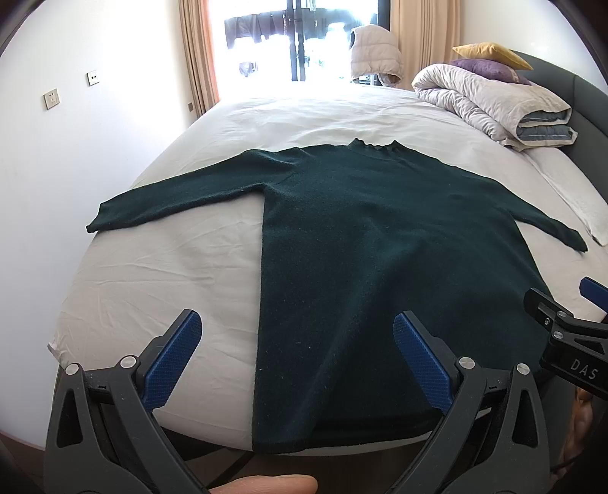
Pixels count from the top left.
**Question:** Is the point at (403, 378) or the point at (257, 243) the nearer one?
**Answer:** point at (403, 378)

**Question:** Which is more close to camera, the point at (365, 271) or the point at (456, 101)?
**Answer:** point at (365, 271)

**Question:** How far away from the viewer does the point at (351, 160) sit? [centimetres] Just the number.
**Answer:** 44.3

